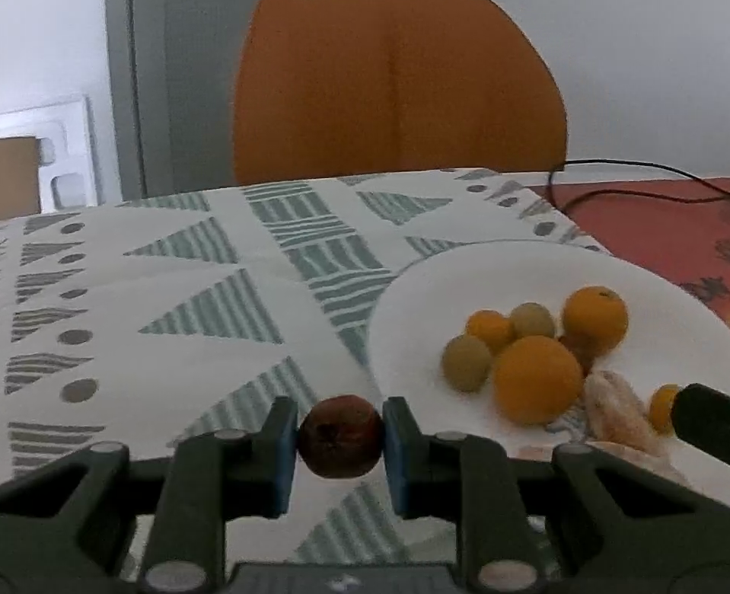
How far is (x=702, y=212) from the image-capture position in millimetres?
519

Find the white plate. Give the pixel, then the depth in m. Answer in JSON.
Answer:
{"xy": [707, 324], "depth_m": 0.282}

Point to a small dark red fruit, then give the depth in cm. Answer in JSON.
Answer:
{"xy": [339, 446], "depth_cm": 13.2}

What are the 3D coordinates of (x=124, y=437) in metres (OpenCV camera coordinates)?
(-0.108, 0.065, 0.235)

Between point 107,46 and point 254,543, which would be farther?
point 107,46

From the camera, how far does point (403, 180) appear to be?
0.50 m

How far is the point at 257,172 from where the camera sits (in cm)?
62.2

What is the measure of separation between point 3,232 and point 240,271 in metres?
0.21

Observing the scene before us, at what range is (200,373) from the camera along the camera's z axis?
0.900 feet

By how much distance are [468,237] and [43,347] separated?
294 mm

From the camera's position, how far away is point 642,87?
2.905 ft

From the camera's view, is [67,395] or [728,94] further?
[728,94]

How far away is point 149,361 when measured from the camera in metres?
0.28

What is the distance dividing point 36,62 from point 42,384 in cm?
144.8

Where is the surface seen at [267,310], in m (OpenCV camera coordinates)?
(-0.056, 0.008, 0.321)

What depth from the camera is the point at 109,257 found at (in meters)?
0.36

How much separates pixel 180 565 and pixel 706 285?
1.486ft

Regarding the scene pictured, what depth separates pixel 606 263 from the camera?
1.067 feet
